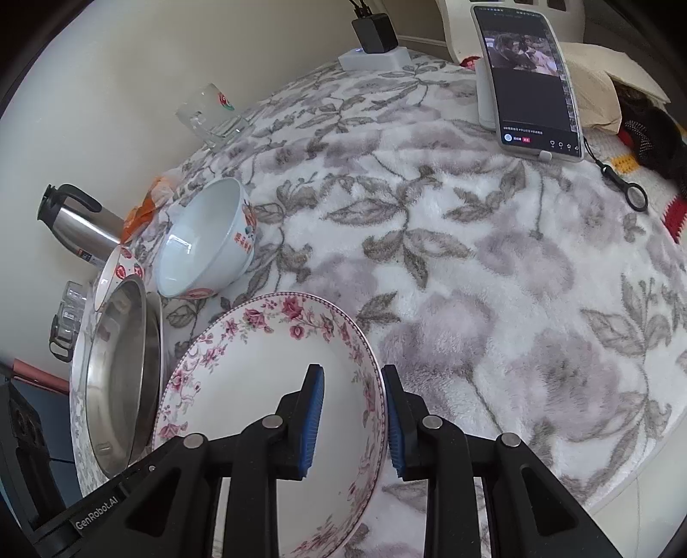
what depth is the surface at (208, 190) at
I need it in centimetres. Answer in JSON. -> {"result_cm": 21.3}
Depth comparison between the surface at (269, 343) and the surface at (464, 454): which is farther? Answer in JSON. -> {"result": "surface at (269, 343)"}
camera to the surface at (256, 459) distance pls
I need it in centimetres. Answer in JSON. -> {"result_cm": 6.1}
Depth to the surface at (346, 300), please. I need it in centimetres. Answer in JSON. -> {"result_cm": 17.2}
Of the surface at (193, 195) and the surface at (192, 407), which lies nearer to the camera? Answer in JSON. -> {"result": "surface at (192, 407)"}
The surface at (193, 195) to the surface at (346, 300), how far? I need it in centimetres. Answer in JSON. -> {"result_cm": 32.4}
